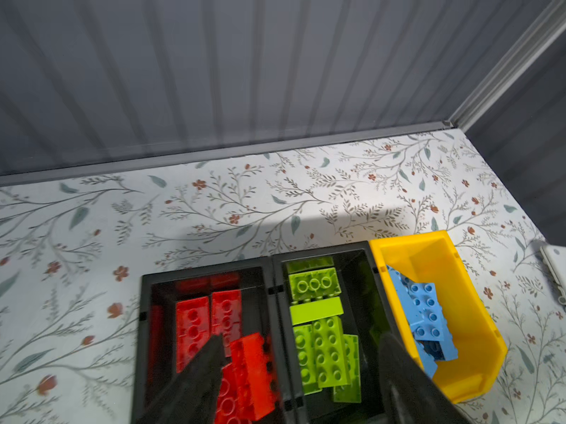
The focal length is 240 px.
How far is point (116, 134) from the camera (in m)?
0.340
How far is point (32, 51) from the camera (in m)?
0.236
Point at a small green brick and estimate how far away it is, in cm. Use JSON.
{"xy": [327, 327], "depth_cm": 27.6}
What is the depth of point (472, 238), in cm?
42.6
